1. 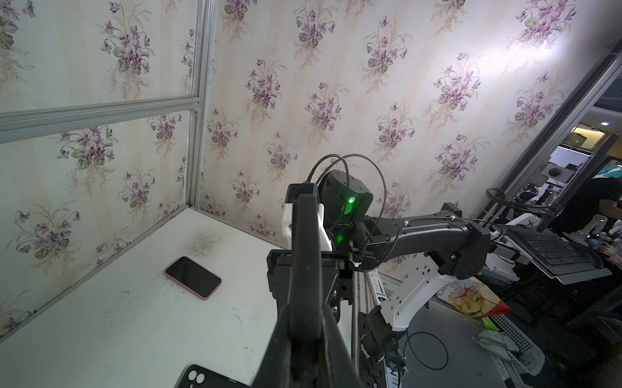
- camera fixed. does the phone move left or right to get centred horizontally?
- Right
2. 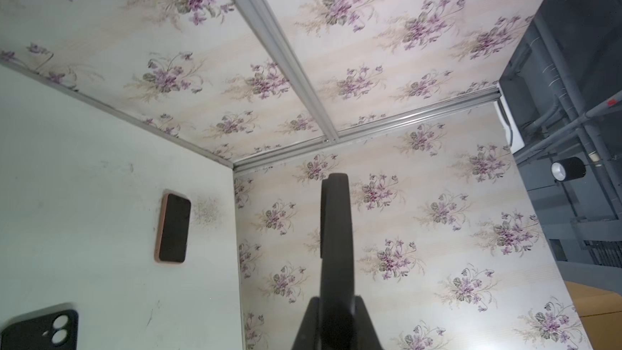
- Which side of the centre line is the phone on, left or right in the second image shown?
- Left
